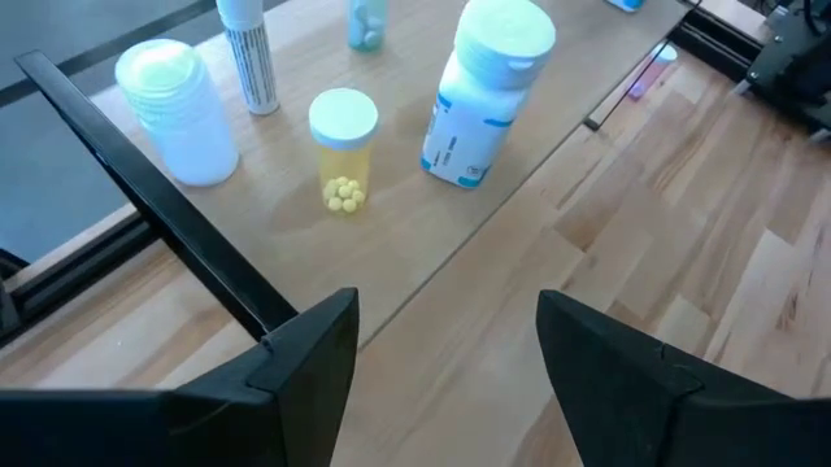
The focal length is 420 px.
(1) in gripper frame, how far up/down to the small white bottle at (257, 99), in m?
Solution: Up 0.048 metres
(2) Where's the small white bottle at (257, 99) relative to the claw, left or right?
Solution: Left
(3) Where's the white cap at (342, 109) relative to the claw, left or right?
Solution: Left
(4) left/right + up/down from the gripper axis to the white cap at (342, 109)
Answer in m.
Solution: Left 0.040 metres, up 0.046 metres
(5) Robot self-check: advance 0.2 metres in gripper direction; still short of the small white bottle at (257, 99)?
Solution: No
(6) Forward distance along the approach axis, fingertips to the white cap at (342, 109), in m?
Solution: 0.072 metres
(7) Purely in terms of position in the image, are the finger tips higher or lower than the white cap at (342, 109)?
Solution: Lower
